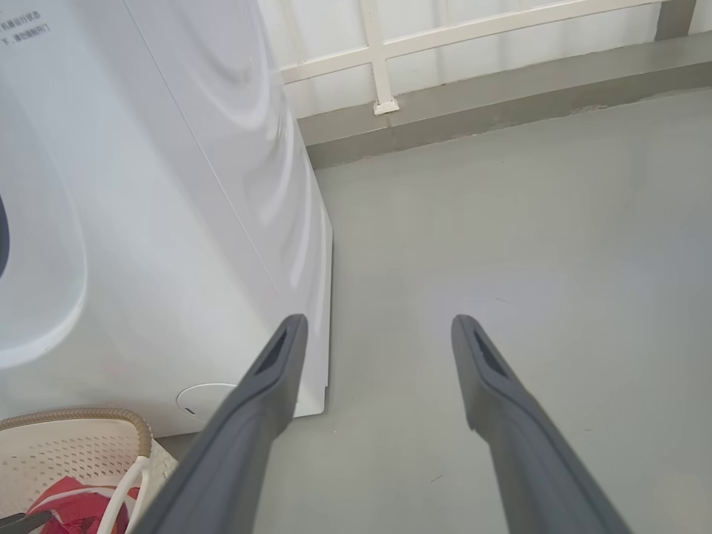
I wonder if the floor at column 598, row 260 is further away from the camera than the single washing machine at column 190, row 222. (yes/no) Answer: yes
